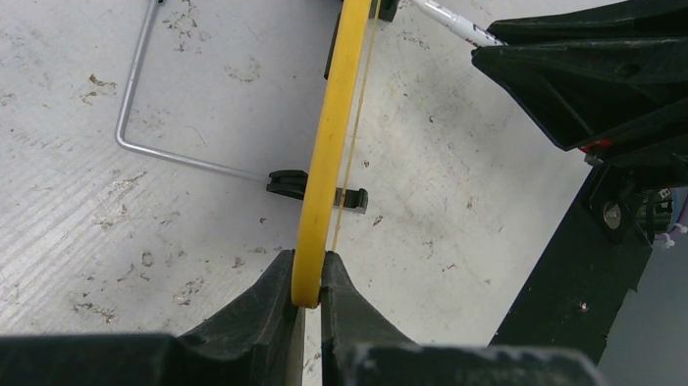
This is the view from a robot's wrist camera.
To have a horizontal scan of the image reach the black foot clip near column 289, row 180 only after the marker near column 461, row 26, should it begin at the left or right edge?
right

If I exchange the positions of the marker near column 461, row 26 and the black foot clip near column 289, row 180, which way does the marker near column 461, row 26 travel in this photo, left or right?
left

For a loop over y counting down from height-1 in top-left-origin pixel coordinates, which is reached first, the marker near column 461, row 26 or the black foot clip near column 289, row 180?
the black foot clip

